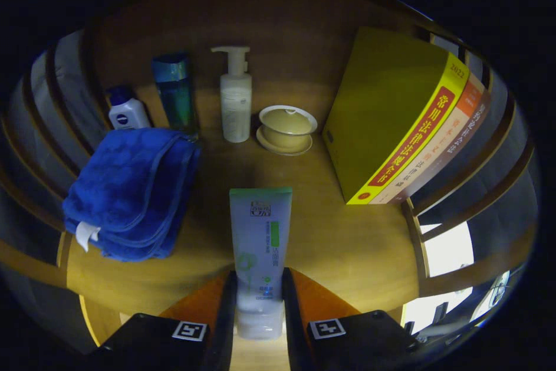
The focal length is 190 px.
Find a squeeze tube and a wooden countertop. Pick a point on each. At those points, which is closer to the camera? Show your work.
Squeeze tube: at (260, 245), depth ≈ 12.3 cm
Wooden countertop: at (349, 238), depth ≈ 21.7 cm
Compare the depths: 12.3 < 21.7
Answer: squeeze tube
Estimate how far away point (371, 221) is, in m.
0.23
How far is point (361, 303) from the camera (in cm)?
17.2
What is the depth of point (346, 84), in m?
0.20
